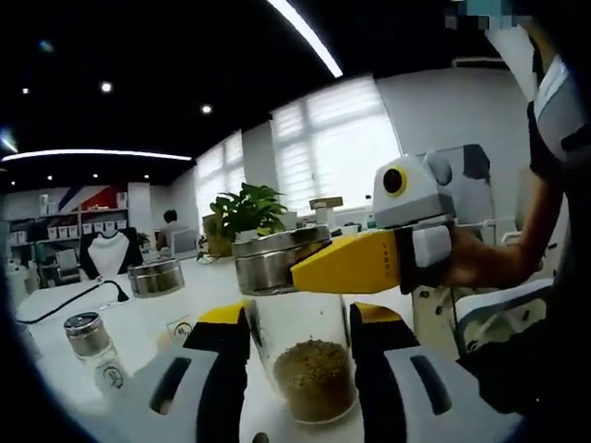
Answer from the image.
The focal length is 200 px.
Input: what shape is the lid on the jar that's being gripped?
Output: round, like a short cylinder
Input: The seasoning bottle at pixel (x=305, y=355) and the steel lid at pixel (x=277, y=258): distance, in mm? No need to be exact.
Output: 48 millimetres
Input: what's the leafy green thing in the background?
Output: a plant
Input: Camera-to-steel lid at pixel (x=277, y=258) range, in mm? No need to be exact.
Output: 80 millimetres
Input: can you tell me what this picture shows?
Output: a gripper with yellow tips is holding a clear jar of brownish powder on a white table while another yellow gripper is at its metal lid, with an office-like room behind.
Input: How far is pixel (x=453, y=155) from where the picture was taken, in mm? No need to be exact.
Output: 1464 millimetres
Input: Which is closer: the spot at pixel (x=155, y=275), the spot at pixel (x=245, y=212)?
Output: the spot at pixel (x=155, y=275)
